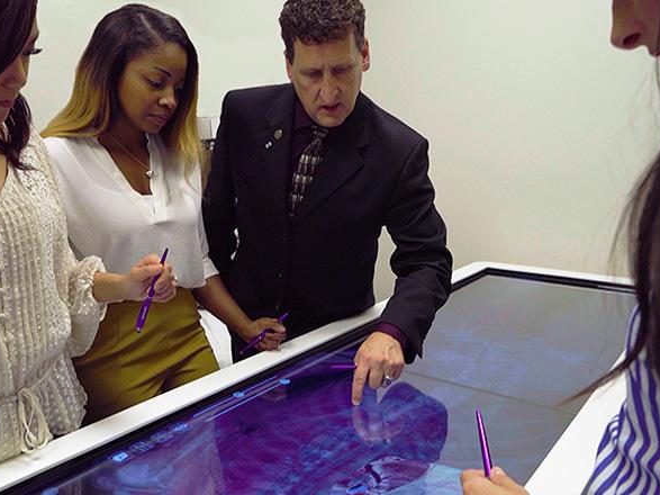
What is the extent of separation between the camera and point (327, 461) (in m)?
1.11

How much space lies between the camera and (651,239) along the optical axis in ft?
1.66

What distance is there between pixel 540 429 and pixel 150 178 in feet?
3.26

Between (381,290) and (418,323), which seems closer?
(418,323)

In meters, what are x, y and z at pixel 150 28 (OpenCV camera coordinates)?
(-0.40, -0.48, 1.42)

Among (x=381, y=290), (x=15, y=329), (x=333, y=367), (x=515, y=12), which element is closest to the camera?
(x=15, y=329)

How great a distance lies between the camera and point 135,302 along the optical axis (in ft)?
4.73

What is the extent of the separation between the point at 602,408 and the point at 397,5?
92.5 inches

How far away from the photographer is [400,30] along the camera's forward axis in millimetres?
3130

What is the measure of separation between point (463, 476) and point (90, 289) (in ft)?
2.59

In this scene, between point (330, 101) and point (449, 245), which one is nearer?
point (330, 101)

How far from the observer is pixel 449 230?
325 cm

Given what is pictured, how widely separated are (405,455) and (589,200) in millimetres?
2042

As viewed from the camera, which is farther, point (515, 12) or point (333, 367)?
point (515, 12)

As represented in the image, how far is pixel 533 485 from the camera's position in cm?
105

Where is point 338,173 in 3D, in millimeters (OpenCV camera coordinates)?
(21, -179, 1592)

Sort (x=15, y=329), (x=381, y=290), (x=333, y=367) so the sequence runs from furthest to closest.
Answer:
(x=381, y=290)
(x=333, y=367)
(x=15, y=329)

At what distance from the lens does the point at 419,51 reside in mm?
3106

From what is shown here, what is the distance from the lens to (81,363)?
4.64ft

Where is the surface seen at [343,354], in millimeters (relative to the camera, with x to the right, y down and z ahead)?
(31, 250, 1524)

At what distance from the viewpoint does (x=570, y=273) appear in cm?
252

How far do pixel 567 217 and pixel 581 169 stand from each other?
0.72ft

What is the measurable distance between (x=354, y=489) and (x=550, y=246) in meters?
2.20
